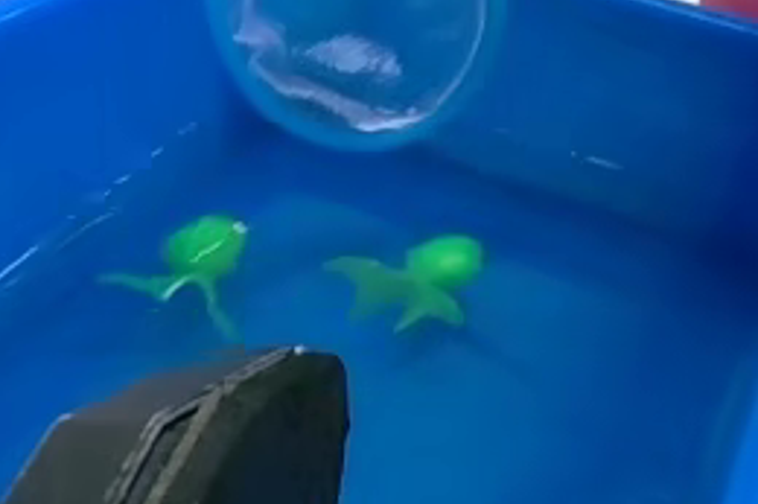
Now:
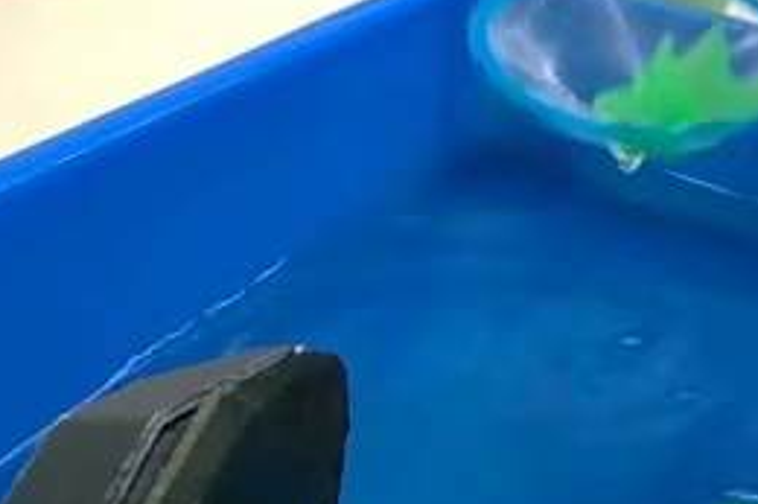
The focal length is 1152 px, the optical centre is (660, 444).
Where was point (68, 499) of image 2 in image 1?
on the gripper
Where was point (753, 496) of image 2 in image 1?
moved
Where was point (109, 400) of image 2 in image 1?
on the gripper
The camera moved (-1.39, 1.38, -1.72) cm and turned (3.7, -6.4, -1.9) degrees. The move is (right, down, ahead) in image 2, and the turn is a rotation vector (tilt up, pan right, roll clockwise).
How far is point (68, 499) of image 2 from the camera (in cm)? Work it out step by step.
In image 1: it moves with the camera, so can't triangulate
Estimated depth ≈ 6.4 cm
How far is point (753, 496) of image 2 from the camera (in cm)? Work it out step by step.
In image 1: it moved, so can't triangulate
Estimated depth ≈ 26.7 cm
